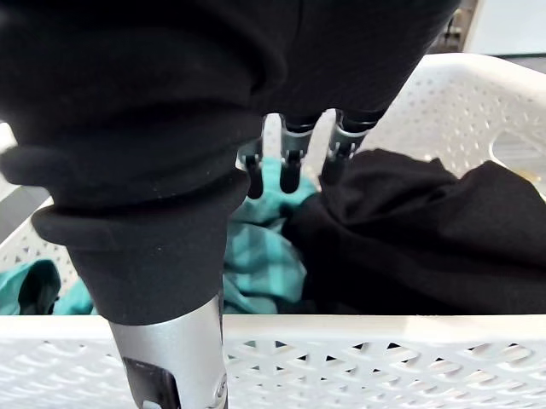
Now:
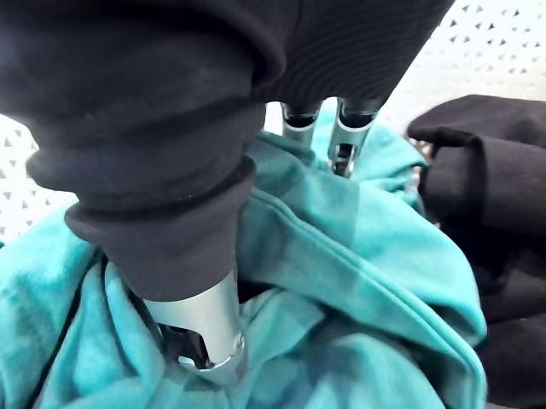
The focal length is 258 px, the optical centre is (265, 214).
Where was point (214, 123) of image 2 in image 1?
on the gripper
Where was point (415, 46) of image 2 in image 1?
on the gripper
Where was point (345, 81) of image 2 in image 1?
on the gripper
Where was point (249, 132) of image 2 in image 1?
on the gripper
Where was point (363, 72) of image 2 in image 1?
on the gripper
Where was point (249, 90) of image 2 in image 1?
on the gripper
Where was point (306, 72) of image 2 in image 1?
on the gripper
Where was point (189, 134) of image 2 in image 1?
on the gripper
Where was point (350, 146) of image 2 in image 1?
on the gripper
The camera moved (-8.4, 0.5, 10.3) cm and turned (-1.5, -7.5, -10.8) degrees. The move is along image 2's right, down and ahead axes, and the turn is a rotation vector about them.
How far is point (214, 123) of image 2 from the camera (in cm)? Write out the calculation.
In image 1: it moves with the camera, so can't triangulate
Estimated depth ≈ 5.2 cm
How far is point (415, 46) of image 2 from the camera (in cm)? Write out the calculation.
In image 1: it moves with the camera, so can't triangulate
Estimated depth ≈ 6.7 cm
